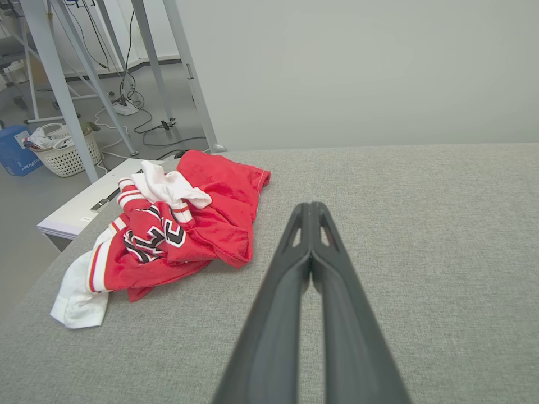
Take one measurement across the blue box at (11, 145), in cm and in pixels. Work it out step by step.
Actual span ≈ 21.1 cm
Edge pixels: (4, 129), (24, 174)
Apparent span = √((24 - 4)² + (174 - 129)²) = 49 px
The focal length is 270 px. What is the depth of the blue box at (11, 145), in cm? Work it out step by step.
Depth = focal length × actual span / apparent span = 270 × 21.1 / 49 = 116.3 cm
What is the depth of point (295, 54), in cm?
58.3
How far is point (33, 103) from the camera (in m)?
1.737
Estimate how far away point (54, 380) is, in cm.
20.5
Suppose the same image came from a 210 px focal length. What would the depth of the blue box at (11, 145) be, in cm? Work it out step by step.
Depth = focal length × actual span / apparent span = 210 × 21.1 / 49 = 90.4 cm
